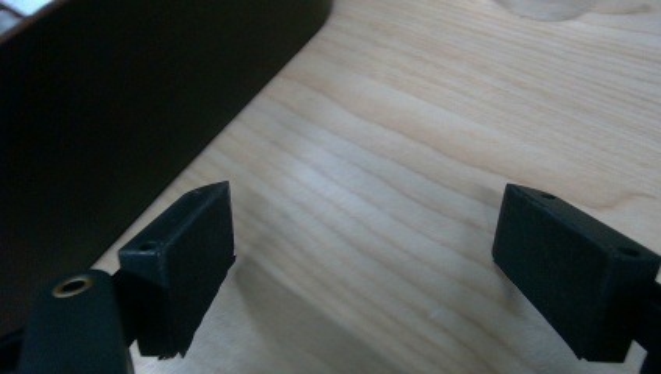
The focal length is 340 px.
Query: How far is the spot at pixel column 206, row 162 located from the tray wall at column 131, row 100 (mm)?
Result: 36 mm
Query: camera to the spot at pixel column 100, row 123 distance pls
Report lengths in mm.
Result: 88 mm
